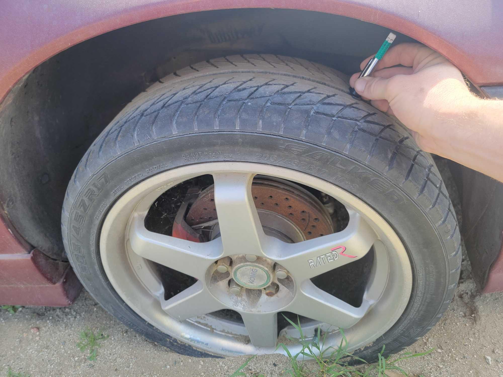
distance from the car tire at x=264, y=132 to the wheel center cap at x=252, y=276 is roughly 297 millimeters
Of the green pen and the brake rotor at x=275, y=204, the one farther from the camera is the brake rotor.
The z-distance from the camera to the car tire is 741 millimeters.
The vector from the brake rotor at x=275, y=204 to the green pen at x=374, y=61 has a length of 296 millimeters.
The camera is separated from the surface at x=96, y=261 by 917 millimeters.
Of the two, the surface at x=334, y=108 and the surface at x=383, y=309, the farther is the surface at x=383, y=309.
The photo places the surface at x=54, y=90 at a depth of 921 millimeters.
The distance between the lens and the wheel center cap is 925 millimeters.
